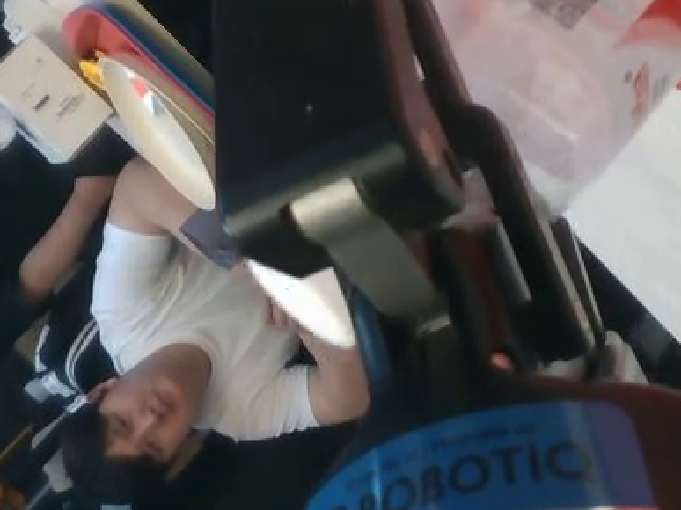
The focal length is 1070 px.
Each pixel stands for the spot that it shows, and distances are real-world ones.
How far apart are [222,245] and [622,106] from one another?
3.779 ft

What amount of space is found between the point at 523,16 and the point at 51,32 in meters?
1.281

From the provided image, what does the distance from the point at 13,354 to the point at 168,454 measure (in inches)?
62.34

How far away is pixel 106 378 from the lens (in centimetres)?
216.9

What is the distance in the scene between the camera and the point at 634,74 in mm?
230

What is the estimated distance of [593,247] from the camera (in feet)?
2.299

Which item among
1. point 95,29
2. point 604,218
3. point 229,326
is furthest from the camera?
point 229,326

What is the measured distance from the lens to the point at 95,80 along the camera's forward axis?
140.0cm

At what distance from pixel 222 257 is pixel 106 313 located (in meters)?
0.628

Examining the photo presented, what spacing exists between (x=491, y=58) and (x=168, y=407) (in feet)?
5.696

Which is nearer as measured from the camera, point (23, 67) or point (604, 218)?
point (604, 218)

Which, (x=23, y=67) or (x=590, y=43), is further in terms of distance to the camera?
(x=23, y=67)

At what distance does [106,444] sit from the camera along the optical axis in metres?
1.883

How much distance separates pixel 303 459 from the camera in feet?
10.451

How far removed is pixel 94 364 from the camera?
85.65 inches

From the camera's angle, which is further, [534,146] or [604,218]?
[604,218]

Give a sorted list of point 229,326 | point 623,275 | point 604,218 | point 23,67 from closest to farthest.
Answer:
point 604,218 → point 623,275 → point 23,67 → point 229,326

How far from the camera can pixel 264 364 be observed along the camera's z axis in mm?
1992

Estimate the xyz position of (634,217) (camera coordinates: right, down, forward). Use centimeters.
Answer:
(17.1, -2.2, 62.8)

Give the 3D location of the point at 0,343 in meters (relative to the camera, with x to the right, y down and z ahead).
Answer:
(-0.701, 0.183, 2.214)

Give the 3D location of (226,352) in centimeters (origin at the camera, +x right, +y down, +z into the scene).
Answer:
(-21.2, 18.1, 198.1)

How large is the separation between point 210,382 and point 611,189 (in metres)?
1.451

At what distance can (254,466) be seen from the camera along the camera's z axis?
3.304 m
